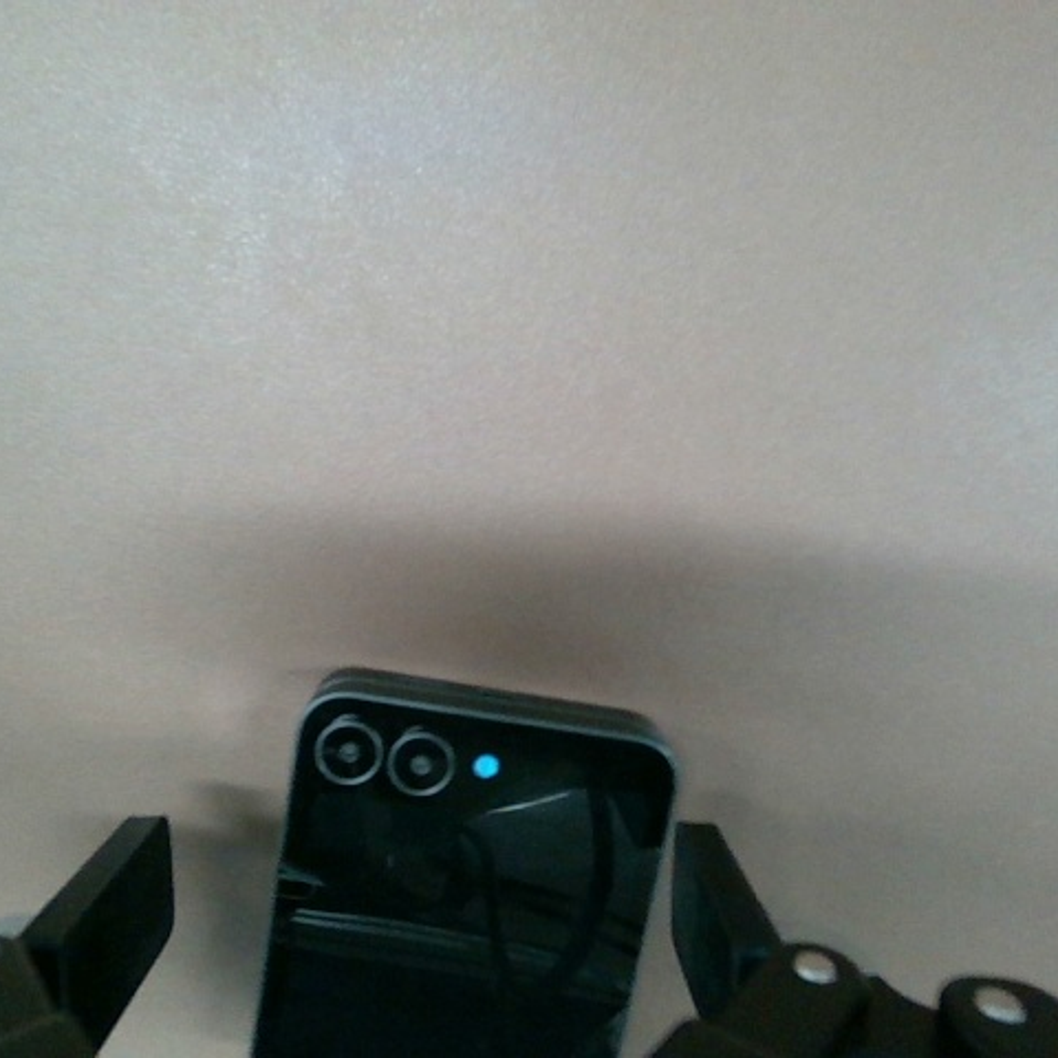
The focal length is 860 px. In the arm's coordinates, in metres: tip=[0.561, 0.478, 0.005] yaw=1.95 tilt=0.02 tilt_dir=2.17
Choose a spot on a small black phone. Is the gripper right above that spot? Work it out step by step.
Small black phone: pixel (468, 880)
Going straight down, the gripper lands at: (429, 842)
Gap right in the image ≈ 0.007 m
Gap up in the image ≈ -0.003 m
Image right, in the arm's axes = (cos(yaw), sin(yaw)) = (cos(1.95), sin(1.95)) = (-0.370, 0.929)
Image up, in the arm's axes = (-sin(yaw), cos(yaw)) = (-0.929, -0.370)
Move = gap right × image right + gap up × image up = 0.007 × (-0.370, 0.929) + (-0.003) × (-0.929, -0.370) = (0.000, 0.008) m
New position = tip + move = (0.561, 0.478) + (0.000, 0.008) = (0.561, 0.486) m
Distance to move = √(0.000² + 0.008²) = 0.008 m
Lined up (within 0.02 m)? 0.008 < 0.02, so yes
